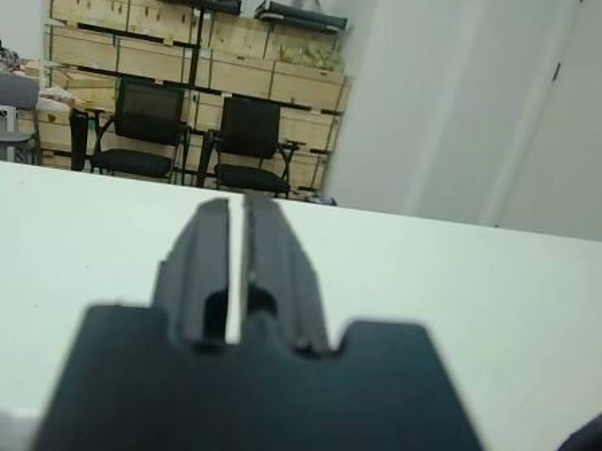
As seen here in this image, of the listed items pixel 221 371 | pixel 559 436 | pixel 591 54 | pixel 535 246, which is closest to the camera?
pixel 221 371

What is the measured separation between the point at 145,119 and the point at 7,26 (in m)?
1.66

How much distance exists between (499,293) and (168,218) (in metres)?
0.40

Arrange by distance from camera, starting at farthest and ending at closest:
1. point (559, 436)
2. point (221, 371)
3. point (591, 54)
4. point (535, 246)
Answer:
1. point (591, 54)
2. point (535, 246)
3. point (559, 436)
4. point (221, 371)

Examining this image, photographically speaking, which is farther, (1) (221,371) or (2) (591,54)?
(2) (591,54)

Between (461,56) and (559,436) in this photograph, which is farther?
(461,56)

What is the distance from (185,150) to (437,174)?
171.8 centimetres

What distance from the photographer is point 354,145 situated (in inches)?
110.59

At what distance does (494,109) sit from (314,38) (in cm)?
127.2

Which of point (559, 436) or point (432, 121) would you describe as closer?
point (559, 436)

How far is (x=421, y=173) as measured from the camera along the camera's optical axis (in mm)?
2788

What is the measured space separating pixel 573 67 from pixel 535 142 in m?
0.42

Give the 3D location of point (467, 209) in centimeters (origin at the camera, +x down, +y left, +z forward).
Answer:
(-10.2, -107.4, 282.3)

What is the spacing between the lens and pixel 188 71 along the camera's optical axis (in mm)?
2767

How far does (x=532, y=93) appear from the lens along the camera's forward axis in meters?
2.60

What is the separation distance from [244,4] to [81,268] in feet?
10.41

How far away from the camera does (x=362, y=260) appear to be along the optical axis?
50.2 centimetres

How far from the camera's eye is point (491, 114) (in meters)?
2.67

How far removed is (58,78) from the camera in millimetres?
2627

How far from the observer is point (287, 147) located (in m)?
2.92

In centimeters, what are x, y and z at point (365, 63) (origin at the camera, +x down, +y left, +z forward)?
(-102.1, -39.4, 263.5)

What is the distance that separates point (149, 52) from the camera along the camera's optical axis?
2714mm

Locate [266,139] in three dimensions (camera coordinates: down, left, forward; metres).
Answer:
(-0.600, 0.244, 2.782)
